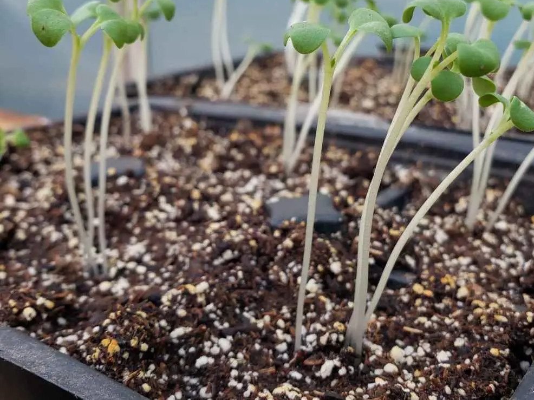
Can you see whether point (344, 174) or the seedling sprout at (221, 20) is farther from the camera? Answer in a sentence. Of point (344, 174) and the seedling sprout at (221, 20), the one with the larger depth is the seedling sprout at (221, 20).
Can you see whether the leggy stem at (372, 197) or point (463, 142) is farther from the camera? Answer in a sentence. Of the leggy stem at (372, 197) and point (463, 142), the one with the larger depth is point (463, 142).
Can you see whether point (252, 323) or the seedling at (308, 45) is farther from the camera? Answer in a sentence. Of point (252, 323) and the seedling at (308, 45), the one with the larger depth is point (252, 323).
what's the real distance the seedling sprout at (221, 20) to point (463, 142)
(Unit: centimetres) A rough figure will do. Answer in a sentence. distance from the seedling sprout at (221, 20) to point (463, 142) is roughly 14 cm
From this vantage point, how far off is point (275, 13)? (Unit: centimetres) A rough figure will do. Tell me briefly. Point (275, 13) is at a depth of 41 cm.
